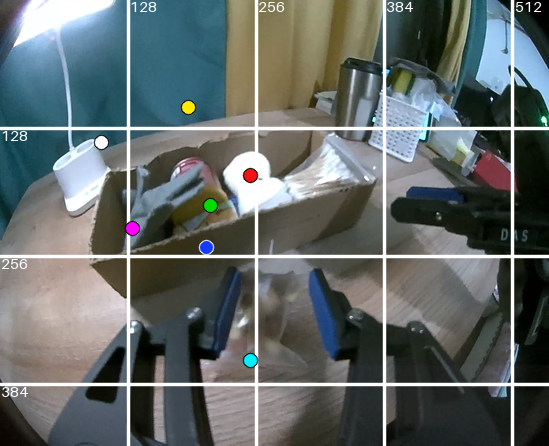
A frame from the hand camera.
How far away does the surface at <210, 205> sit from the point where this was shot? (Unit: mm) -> It's roughly 183 mm from the lens.
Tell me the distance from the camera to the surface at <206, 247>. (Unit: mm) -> That's 141 mm.
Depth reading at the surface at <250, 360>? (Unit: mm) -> Depth: 128 mm.
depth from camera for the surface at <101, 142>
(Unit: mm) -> Approximately 344 mm.
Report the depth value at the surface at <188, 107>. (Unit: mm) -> Close to 398 mm.
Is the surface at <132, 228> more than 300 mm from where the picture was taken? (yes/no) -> no
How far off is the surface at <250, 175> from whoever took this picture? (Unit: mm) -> Roughly 205 mm from the viewpoint.
